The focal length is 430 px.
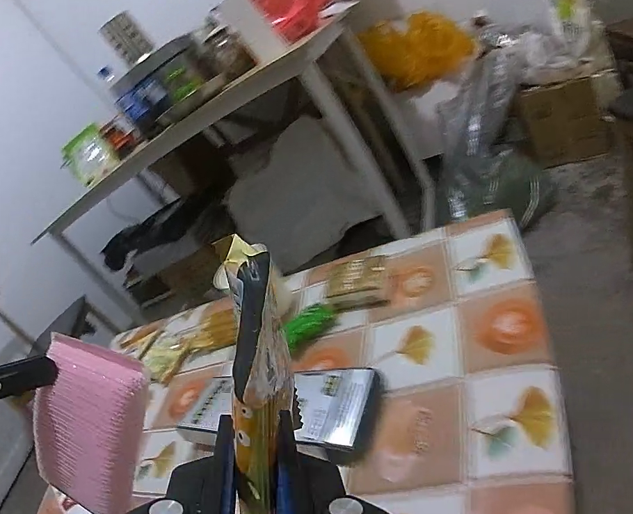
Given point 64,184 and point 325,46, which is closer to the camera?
point 325,46

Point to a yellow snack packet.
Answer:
(259, 366)

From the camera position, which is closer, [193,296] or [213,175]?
[193,296]

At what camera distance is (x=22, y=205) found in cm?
174.8

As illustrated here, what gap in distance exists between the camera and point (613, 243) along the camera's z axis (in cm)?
92.6

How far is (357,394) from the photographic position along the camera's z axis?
35.0cm

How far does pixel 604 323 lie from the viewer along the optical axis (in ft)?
2.565

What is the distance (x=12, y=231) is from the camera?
1663 millimetres

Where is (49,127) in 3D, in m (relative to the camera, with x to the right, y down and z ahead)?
(-1.443, -0.789, 1.984)

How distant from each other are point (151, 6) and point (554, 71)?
197.2cm

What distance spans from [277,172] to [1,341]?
1398mm

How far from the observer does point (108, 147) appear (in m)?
1.274

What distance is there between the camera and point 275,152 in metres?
1.511

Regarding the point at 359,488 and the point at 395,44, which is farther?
the point at 395,44

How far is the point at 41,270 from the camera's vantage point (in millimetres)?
1751

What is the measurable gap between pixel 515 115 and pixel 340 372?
122.5cm

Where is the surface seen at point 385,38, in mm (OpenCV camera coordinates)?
(296, -872, 1535)

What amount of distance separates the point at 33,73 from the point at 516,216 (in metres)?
2.529
